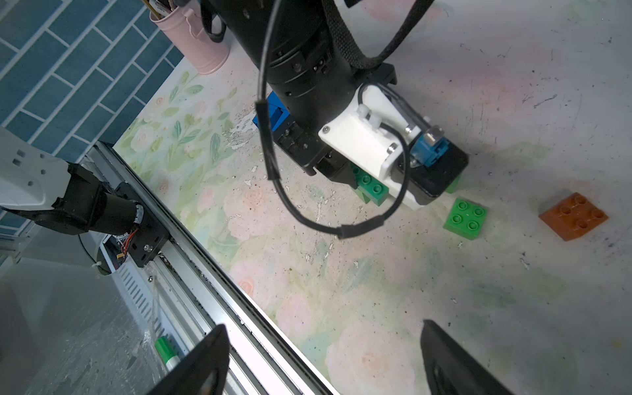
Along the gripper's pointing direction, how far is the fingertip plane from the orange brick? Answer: 0.125 metres.
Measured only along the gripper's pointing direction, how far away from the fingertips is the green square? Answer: 0.148 metres.
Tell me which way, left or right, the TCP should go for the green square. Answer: Right.
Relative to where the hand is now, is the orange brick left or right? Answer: Right.
